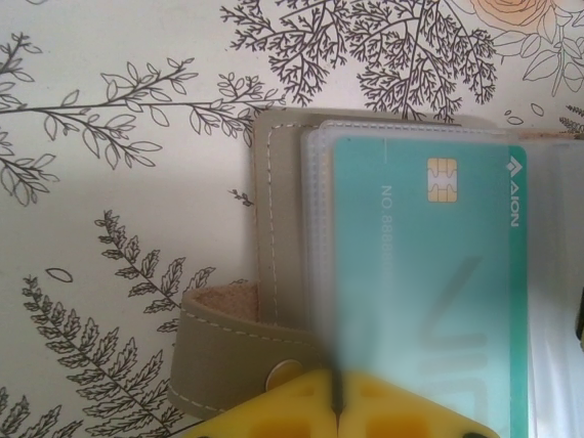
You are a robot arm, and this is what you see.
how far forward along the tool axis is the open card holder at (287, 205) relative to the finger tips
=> 0.8 in
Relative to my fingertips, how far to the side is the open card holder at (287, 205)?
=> Left by 0.5 in
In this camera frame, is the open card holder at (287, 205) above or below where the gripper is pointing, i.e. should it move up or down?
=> Up
